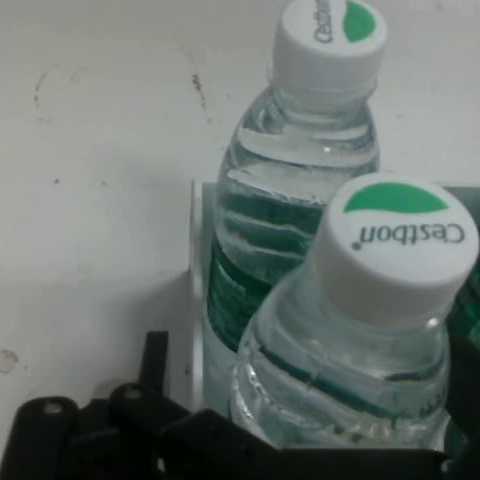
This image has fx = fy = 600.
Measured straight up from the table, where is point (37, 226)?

It's 0.000 m up.

